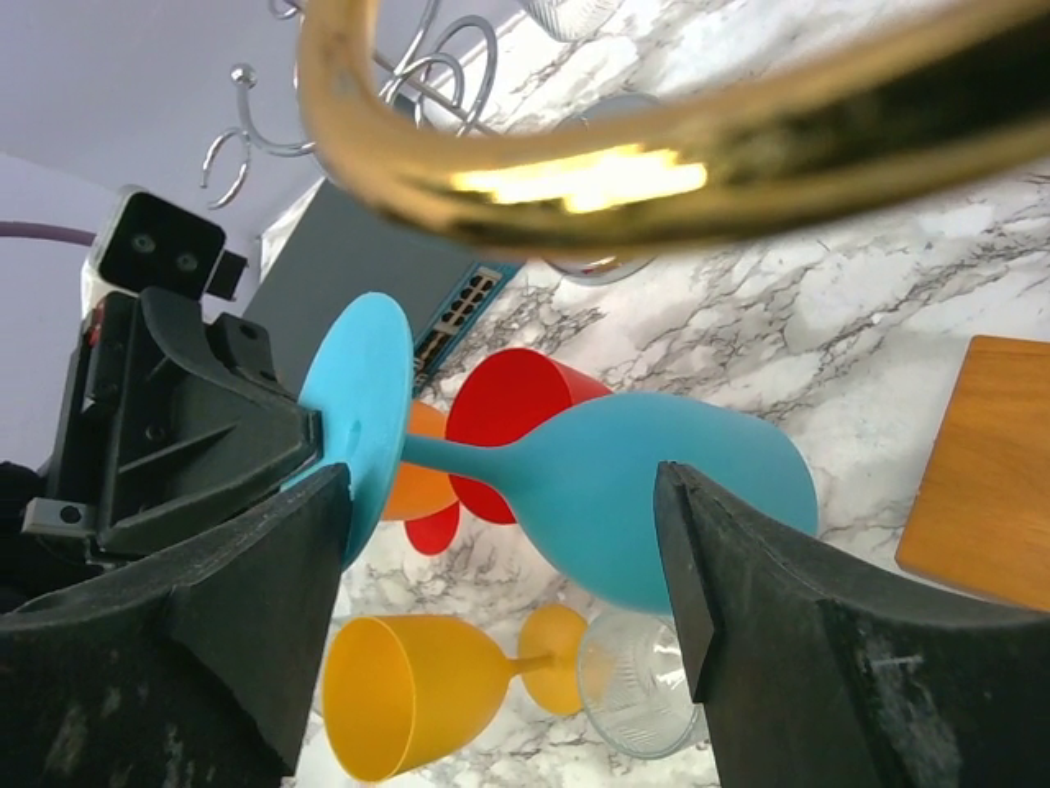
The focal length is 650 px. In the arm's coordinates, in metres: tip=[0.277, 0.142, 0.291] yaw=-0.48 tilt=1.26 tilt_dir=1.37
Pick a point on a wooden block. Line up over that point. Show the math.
Wooden block: pixel (975, 537)
Where the gripper would land: (645, 505)
Gap right in the picture: about 0.056 m
Gap up in the picture: about -0.004 m
Picture right, in the arm's axes = (cos(yaw), sin(yaw)) = (cos(-0.48), sin(-0.48)) = (0.887, -0.462)
Picture up, in the arm's axes = (-sin(yaw), cos(yaw)) = (0.462, 0.887)
Move = gap right * picture right + gap up * picture up = 0.056 * (0.887, -0.462) + (-0.004) * (0.462, 0.887) = (0.048, -0.029) m
New position = tip + move = (0.277, 0.142) + (0.048, -0.029) = (0.325, 0.113) m
Distance to move = sqrt(0.048^2 + (-0.029)^2) = 0.056 m
Lined up already (within 0.02 m)? 0.056 >= 0.02, so no
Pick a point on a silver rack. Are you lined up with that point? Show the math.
Silver rack: pixel (241, 77)
Where the gripper would land: (645, 505)
Gap right in the picture: about -0.210 m
Gap up in the picture: about 0.254 m
Picture right, in the arm's axes = (cos(yaw), sin(yaw)) = (cos(-0.48), sin(-0.48)) = (0.887, -0.462)
Picture up, in the arm's axes = (-sin(yaw), cos(yaw)) = (0.462, 0.887)
Move = gap right * picture right + gap up * picture up = -0.210 * (0.887, -0.462) + 0.254 * (0.462, 0.887) = (-0.069, 0.322) m
New position = tip + move = (0.277, 0.142) + (-0.069, 0.322) = (0.208, 0.464) m
Distance to move = sqrt((-0.069)^2 + 0.322^2) = 0.329 m
Lined up (within 0.02 m)? 0.329 >= 0.02, so no
